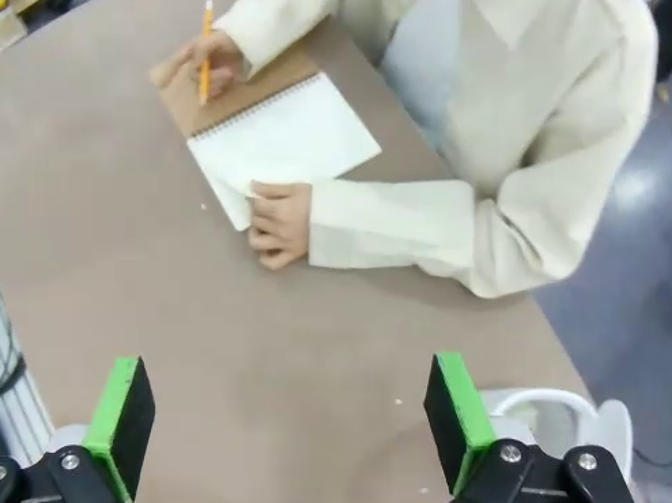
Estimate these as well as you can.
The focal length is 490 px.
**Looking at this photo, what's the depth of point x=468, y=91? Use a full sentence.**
Point x=468, y=91 appears at a camera distance of 0.544 m.

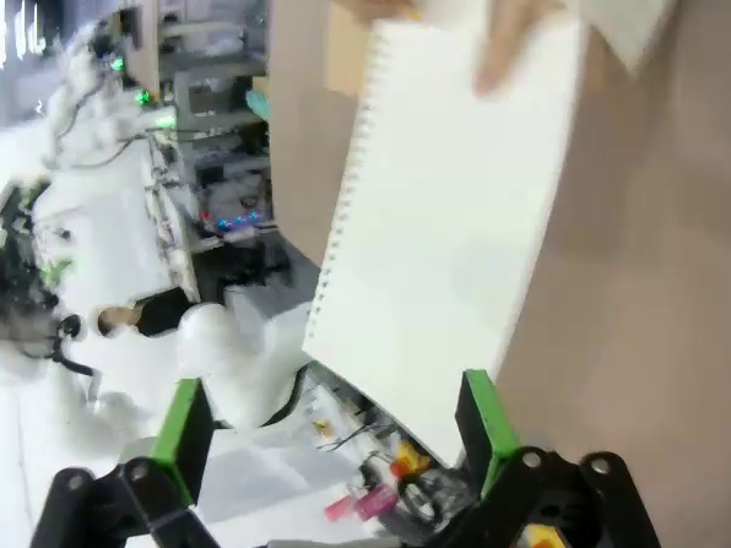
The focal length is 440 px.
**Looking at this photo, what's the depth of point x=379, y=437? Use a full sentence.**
Point x=379, y=437 appears at a camera distance of 1.055 m.

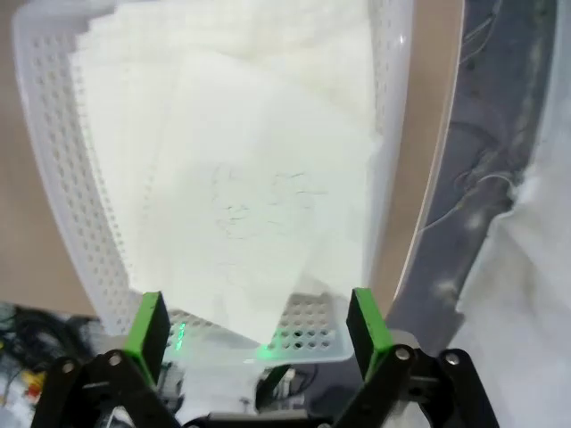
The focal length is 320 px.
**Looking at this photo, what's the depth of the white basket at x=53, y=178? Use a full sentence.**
The white basket at x=53, y=178 appears at a camera distance of 0.171 m.

